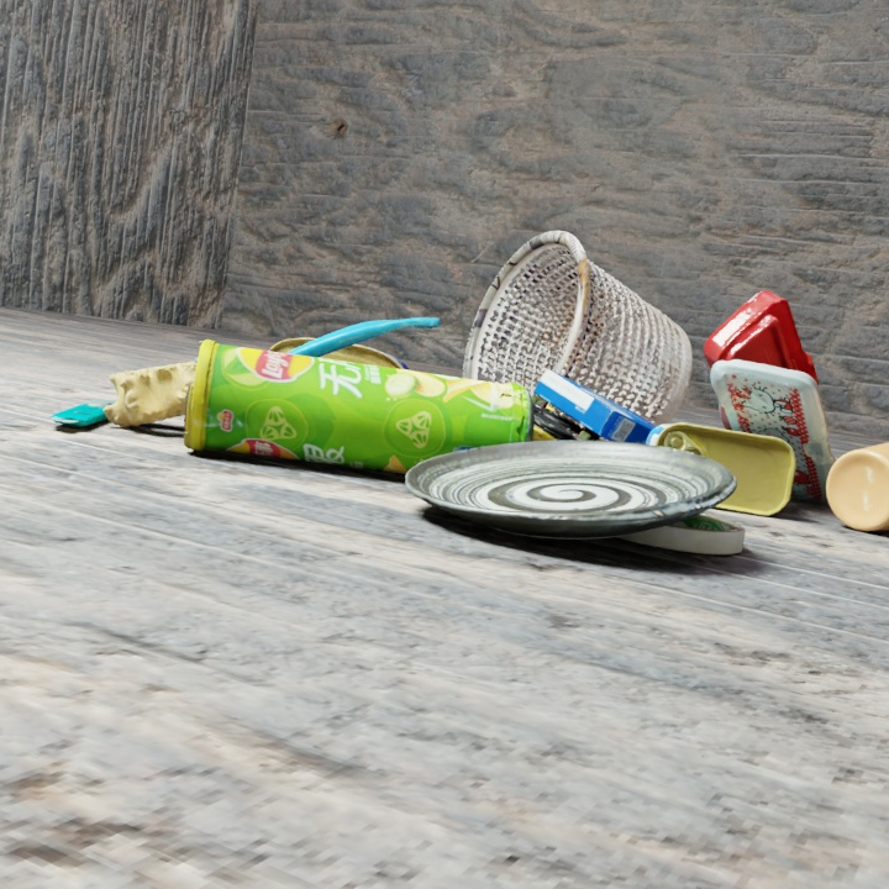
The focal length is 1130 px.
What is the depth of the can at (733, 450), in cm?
85.4
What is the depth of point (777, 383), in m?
0.860
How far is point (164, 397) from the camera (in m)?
0.807
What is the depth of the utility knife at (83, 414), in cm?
79.9
